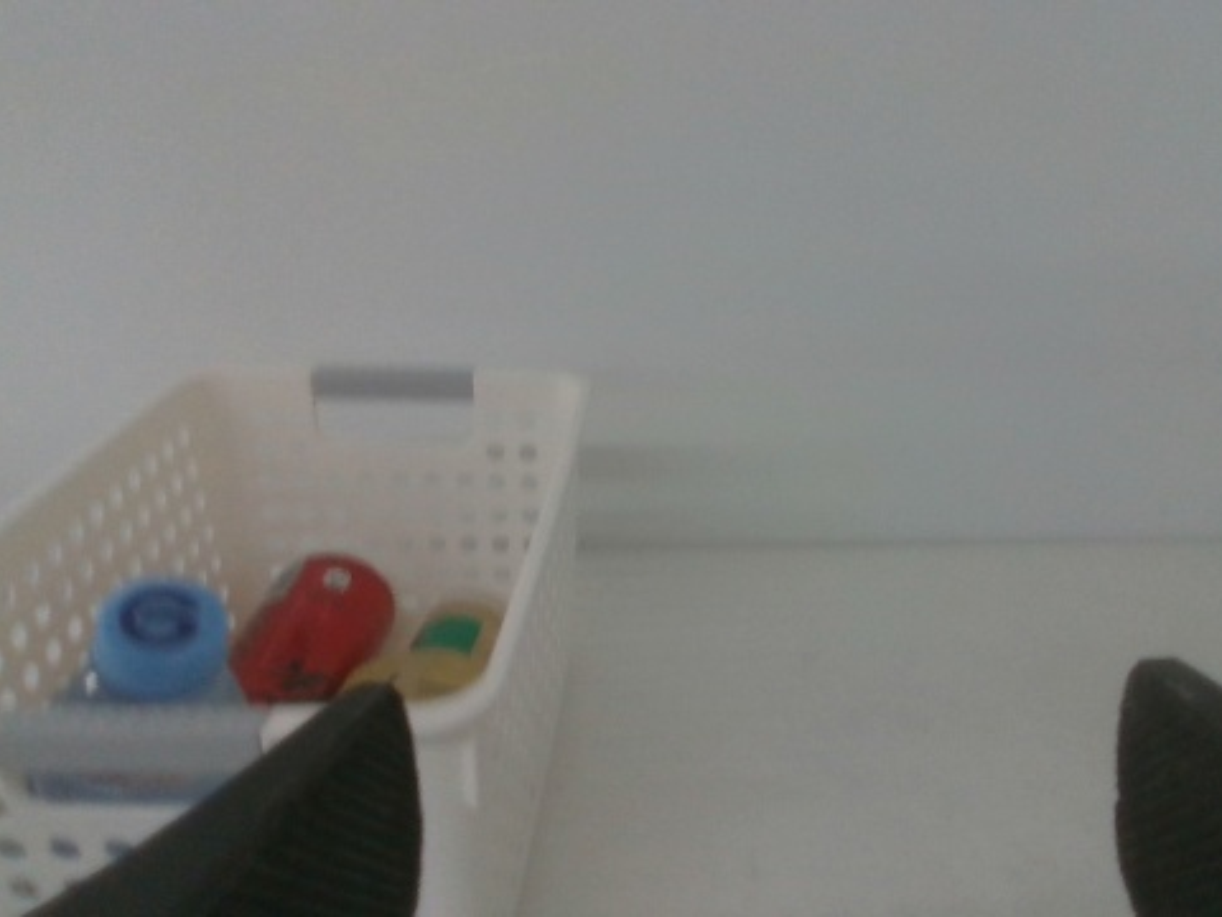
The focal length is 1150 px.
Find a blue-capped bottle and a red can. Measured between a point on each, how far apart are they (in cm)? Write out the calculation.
Blue-capped bottle: at (161, 635), depth ≈ 30.0 cm
Red can: at (314, 627), depth ≈ 46.7 cm
Offset in the image plane ≈ 3.1 cm
Depth offset = 46.7 - 30.0 = 16.7 cm
Distance = sqrt(offset in the image plane^2 + depth offset^2) = sqrt(3.1^2 + 16.7^2) = 17.0 cm
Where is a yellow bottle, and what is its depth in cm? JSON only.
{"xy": [439, 653], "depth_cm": 46.5}
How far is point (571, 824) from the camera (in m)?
0.468
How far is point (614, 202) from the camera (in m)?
0.591
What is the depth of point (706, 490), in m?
0.669
